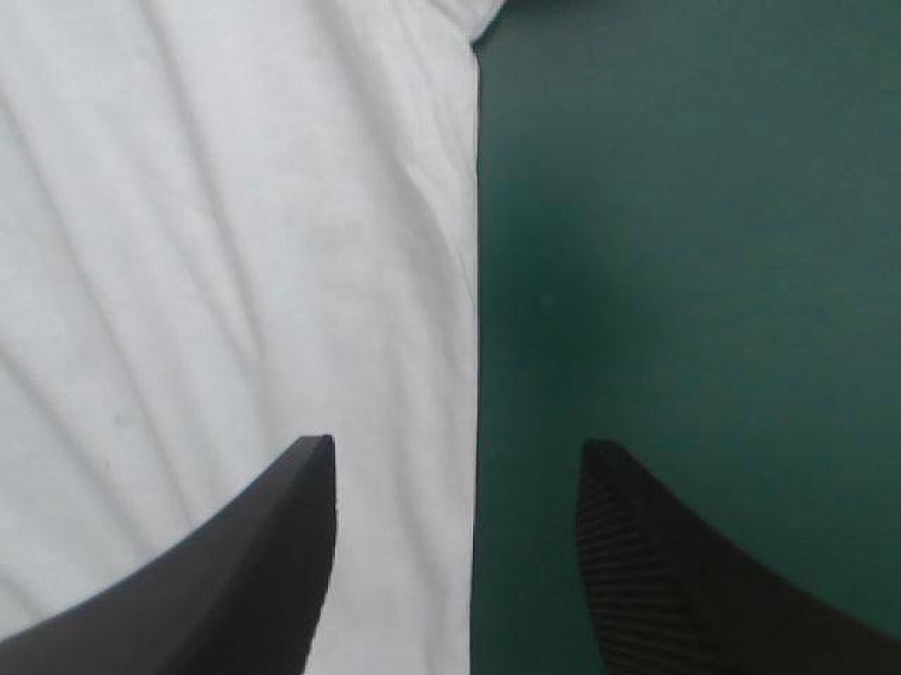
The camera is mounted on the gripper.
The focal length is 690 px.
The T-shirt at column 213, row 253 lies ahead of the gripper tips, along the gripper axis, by 10.8cm.
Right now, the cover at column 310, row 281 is 11.5cm from the gripper tips.
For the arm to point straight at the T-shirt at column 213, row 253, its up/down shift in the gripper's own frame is 1.1cm up.
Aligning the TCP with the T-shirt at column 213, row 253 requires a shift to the left.
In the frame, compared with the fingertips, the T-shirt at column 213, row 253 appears higher.
